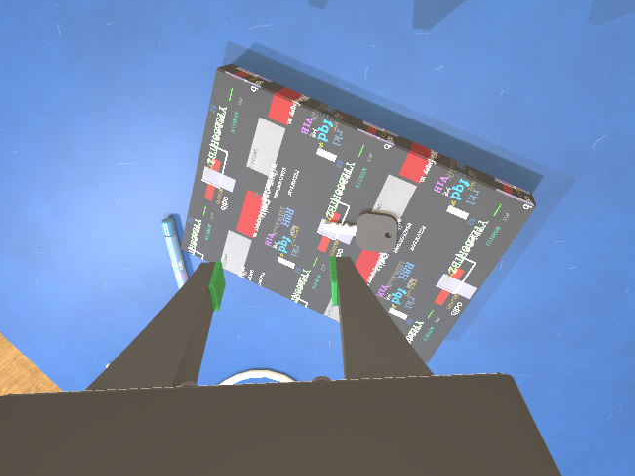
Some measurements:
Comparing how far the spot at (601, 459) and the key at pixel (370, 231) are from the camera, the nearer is the key at pixel (370, 231).
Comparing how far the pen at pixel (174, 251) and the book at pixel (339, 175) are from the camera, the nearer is the book.
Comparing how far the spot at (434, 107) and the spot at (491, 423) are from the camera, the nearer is the spot at (491, 423).
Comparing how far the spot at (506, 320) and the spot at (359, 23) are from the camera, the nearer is the spot at (359, 23).
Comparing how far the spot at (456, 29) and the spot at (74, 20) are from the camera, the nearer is the spot at (456, 29).
